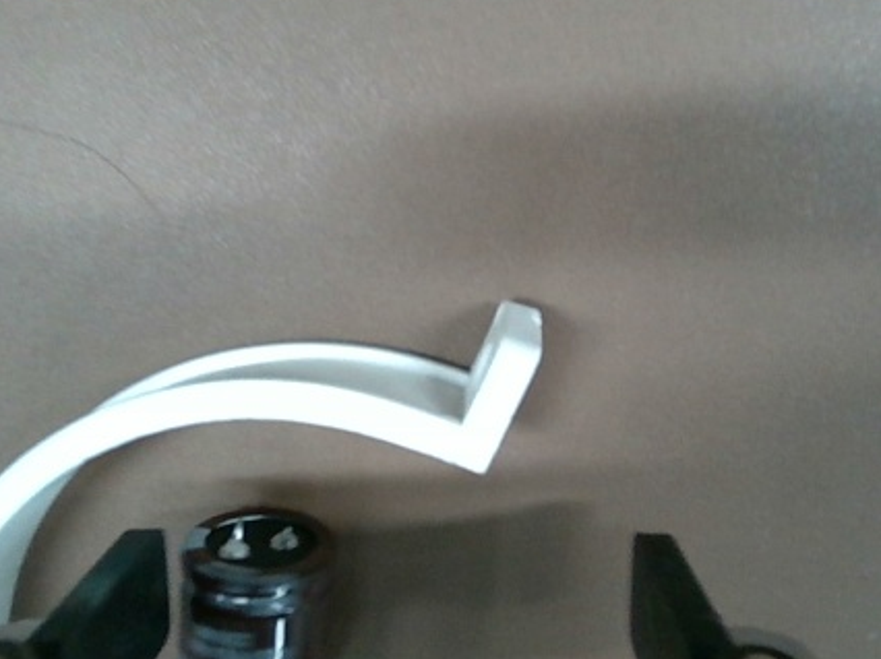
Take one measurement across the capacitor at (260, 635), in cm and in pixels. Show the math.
Real size ≈ 2.6 cm
Opposite edges: (181, 633), (326, 638)
Apparent size = √((326 - 181)² + (638 - 633)²) = 145 px
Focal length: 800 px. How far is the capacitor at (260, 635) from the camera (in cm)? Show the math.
Depth = focal length × real size / apparent size = 800 × 2.6 / 145 = 14.3 cm
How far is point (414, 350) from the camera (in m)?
0.163
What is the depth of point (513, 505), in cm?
16.7
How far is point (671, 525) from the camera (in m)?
0.165
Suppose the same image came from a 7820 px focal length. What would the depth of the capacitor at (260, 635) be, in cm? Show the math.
Depth = focal length × real size / apparent size = 7820 × 2.6 / 145 = 140.2 cm
